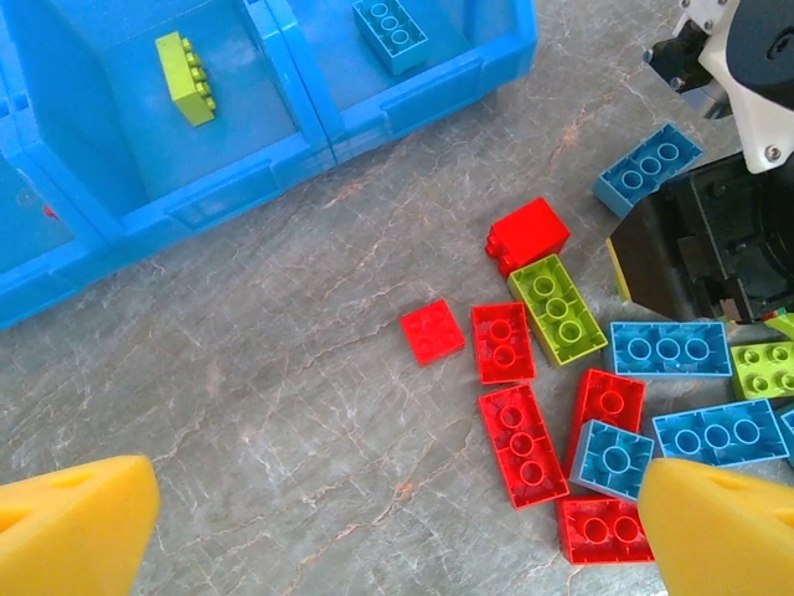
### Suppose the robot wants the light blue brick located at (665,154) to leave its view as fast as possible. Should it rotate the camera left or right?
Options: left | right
left

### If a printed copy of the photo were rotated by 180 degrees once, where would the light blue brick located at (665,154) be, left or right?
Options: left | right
left

